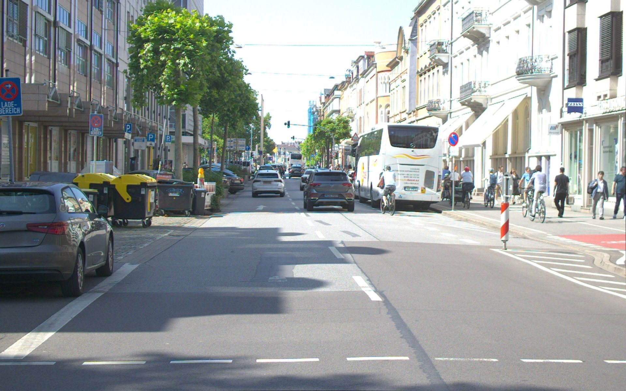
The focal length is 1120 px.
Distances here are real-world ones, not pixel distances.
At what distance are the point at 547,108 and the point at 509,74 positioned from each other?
9184 millimetres

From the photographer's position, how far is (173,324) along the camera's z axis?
1131cm

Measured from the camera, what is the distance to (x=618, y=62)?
1565 inches

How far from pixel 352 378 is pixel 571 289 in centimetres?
826

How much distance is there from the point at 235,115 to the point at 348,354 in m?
62.7

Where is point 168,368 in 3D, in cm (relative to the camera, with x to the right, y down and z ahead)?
(-112, 139, 882)

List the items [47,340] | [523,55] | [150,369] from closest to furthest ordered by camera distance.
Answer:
[150,369]
[47,340]
[523,55]

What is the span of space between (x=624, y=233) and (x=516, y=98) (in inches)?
1129

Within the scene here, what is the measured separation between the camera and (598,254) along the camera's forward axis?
76.6ft

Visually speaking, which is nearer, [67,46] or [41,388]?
[41,388]

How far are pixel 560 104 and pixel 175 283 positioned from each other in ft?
120

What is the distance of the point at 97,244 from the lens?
1338 cm

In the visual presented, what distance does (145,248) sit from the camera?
22507 mm

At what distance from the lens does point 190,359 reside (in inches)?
369

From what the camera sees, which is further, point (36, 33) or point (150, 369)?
point (36, 33)

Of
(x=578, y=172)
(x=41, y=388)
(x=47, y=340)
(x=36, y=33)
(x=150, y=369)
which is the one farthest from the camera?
(x=36, y=33)

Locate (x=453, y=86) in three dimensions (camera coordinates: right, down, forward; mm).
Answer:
(10197, -7469, 79817)

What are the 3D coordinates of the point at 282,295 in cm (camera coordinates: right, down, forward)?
(-35, 129, 1400)

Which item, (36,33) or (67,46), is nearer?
(36,33)

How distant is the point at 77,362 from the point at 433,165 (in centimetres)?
3624

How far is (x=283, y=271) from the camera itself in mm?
17084

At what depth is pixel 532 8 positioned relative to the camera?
180 feet

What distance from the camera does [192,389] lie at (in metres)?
8.09
